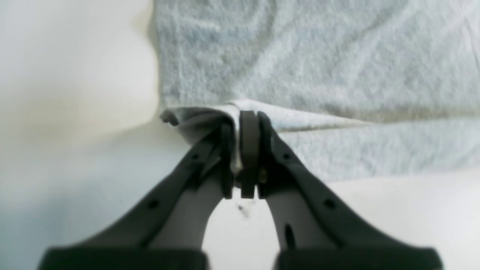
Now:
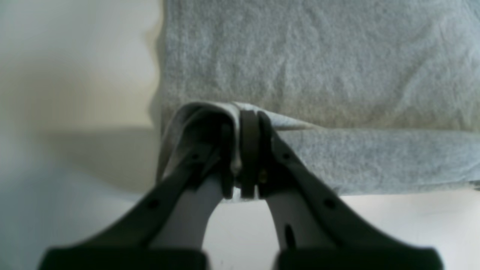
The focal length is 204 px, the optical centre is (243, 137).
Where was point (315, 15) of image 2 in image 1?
out of view
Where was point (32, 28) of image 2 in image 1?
out of view
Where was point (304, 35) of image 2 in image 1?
out of view
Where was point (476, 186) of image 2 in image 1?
out of view
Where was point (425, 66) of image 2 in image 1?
out of view
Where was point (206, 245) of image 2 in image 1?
hidden
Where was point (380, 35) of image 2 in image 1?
out of view
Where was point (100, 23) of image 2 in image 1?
out of view
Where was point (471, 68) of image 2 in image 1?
out of view
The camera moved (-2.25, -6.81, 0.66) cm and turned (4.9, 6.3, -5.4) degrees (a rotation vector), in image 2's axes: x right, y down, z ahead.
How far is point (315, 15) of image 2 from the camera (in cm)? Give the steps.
In image 1: out of view, so can't triangulate
Depth ≈ 24.8 cm
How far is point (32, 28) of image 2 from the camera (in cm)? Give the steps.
In image 1: out of view, so can't triangulate
Depth ≈ 19.2 cm
